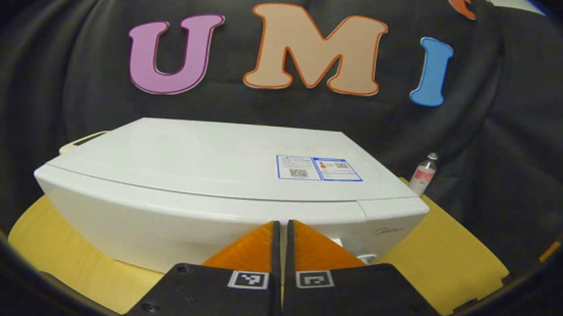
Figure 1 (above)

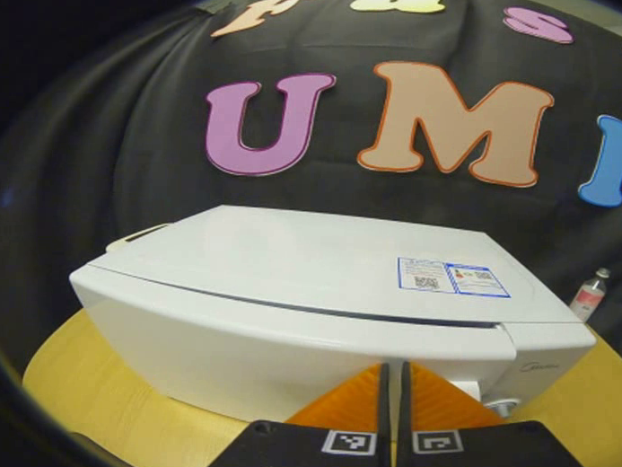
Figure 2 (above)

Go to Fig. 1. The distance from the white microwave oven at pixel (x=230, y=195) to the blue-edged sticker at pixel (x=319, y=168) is 10.2 cm.
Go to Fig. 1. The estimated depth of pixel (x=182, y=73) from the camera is 47.2 cm.
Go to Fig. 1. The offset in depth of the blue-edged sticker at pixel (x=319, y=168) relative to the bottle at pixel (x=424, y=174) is -32.3 cm.
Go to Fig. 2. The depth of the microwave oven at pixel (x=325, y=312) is 15.6 cm.
